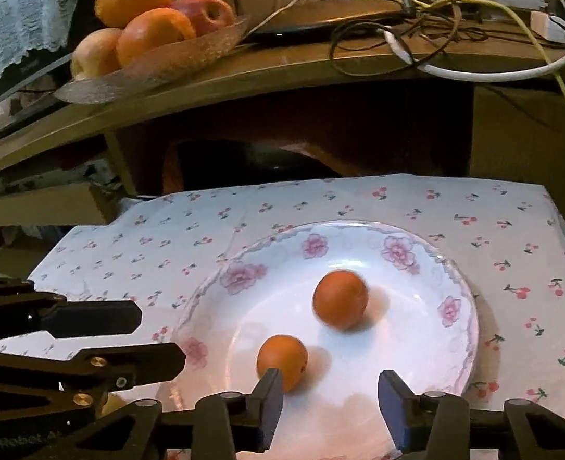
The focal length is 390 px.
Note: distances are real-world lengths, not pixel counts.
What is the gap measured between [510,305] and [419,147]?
0.818 ft

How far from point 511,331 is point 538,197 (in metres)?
0.152

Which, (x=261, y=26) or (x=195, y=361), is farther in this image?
(x=261, y=26)

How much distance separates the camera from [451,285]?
0.669ft

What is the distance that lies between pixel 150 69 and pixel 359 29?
0.223 metres

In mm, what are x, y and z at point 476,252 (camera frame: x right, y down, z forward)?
(141, 13, 257)

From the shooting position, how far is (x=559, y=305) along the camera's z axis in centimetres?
19.8

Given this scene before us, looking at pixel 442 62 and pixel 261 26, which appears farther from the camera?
pixel 261 26

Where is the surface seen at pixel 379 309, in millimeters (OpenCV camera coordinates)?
(60, 49, 232)

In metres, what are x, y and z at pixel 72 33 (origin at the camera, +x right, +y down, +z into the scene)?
(-0.397, -0.374, 0.572)

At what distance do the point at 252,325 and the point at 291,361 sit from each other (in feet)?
0.199

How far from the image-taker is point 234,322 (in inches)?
9.99

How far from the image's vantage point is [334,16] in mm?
393

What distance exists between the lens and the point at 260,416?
0.295 ft

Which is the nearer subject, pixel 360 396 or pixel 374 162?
pixel 360 396

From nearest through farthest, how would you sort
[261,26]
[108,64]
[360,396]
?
[360,396] → [108,64] → [261,26]

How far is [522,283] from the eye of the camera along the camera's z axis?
8.69 inches

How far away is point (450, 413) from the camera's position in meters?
0.076

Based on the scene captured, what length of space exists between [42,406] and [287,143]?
0.355 metres

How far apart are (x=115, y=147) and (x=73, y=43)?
343mm

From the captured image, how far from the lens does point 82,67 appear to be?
0.367 meters

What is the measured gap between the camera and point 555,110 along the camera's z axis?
0.841 ft

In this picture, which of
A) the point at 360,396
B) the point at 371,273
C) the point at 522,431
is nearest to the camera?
the point at 522,431
